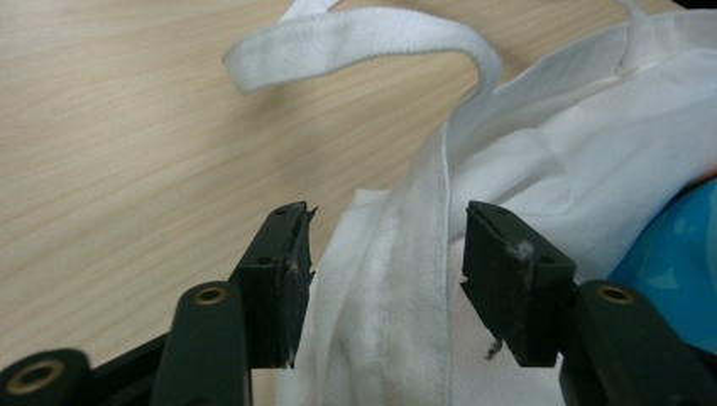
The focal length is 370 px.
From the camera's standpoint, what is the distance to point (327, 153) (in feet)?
0.668

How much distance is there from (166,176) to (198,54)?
0.097 meters

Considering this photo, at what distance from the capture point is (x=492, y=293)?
0.087 meters

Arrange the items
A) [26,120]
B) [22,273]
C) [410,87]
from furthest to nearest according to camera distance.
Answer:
1. [410,87]
2. [26,120]
3. [22,273]

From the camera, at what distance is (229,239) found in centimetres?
16.8

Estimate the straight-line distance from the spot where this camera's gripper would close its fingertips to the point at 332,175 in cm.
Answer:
8.9

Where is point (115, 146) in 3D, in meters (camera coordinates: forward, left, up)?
(0.186, 0.124, 0.029)

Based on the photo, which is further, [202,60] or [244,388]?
[202,60]

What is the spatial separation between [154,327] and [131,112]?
0.122m

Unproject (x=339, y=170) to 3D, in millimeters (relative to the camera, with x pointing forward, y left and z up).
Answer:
(199, 11, 18)

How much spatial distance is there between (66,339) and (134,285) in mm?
28

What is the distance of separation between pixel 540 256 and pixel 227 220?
140mm

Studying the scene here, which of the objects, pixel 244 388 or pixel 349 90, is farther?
pixel 349 90

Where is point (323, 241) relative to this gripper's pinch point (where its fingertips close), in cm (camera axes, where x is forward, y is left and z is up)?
(6.2, 2.6, -1.1)

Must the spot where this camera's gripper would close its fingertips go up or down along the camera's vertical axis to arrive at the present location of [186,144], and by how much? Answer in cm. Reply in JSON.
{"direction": "up", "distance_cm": 3.8}

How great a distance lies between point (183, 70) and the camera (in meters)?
0.223

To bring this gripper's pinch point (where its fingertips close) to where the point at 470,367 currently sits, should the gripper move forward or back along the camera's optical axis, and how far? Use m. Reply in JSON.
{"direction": "forward", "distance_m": 0.045}

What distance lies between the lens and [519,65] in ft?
0.907

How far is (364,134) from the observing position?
0.216m

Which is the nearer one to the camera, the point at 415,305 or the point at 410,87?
the point at 415,305

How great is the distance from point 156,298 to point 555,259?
147mm

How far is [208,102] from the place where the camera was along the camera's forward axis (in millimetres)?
211

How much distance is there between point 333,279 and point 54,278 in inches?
4.47

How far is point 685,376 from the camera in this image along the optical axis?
50 millimetres

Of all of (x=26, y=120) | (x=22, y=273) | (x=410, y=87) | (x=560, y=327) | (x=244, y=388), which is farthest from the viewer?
(x=410, y=87)

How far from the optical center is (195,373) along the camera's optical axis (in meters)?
0.053

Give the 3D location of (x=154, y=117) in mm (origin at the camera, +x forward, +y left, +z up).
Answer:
(200, 112, 47)
